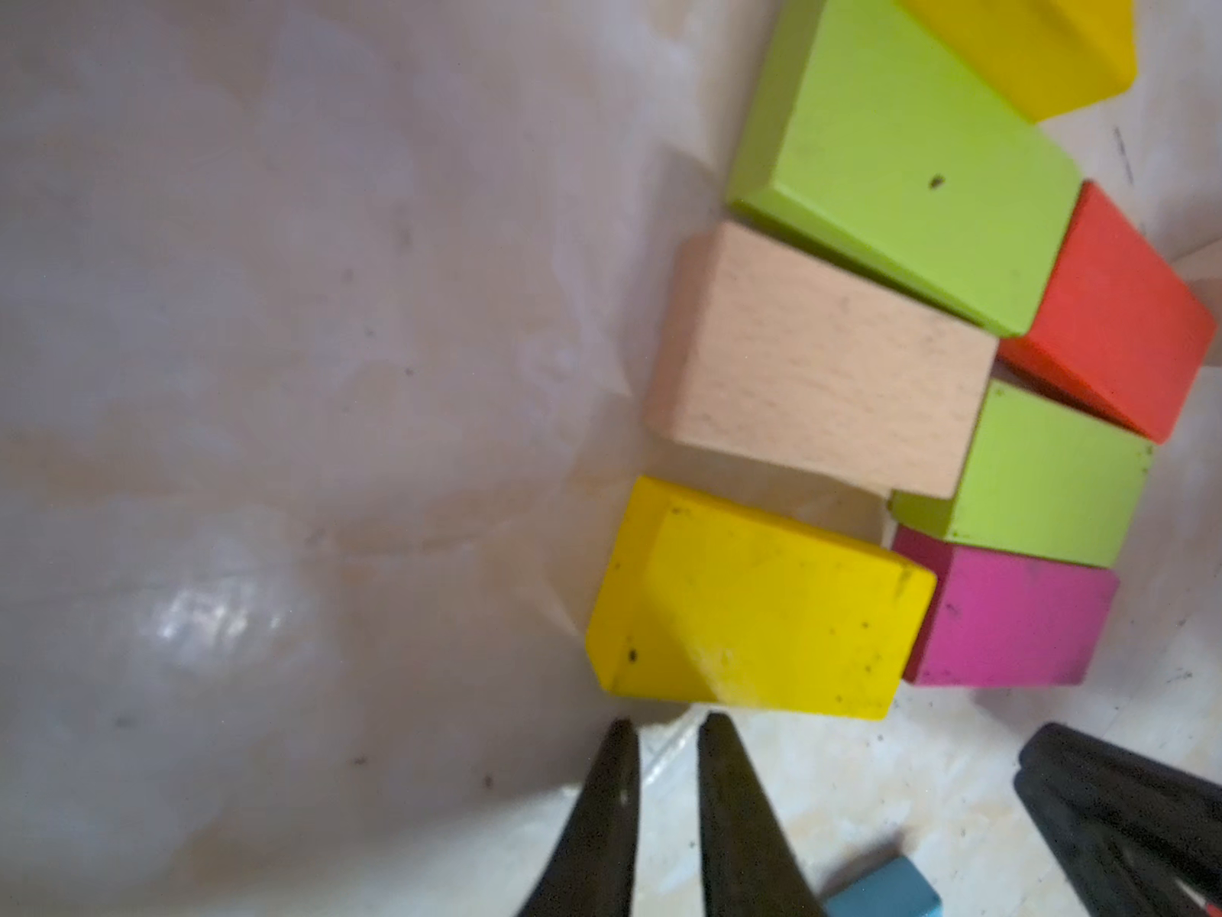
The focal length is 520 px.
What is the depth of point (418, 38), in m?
0.065
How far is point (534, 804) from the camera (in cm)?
9.3
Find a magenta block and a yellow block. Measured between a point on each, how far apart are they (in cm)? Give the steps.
Magenta block: pixel (1016, 616), depth ≈ 11.3 cm
Yellow block: pixel (751, 609), depth ≈ 8.5 cm
Gap in the image plane ≈ 6.4 cm
Depth gap = 11.3 − 8.5 = 2.8 cm
Total distance = √(gap in the image plane² + depth gap²) = √(6.4² + 2.8²) = 7.0 cm
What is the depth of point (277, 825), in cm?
7.7
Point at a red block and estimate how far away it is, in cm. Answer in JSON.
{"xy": [1118, 338], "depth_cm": 10.7}
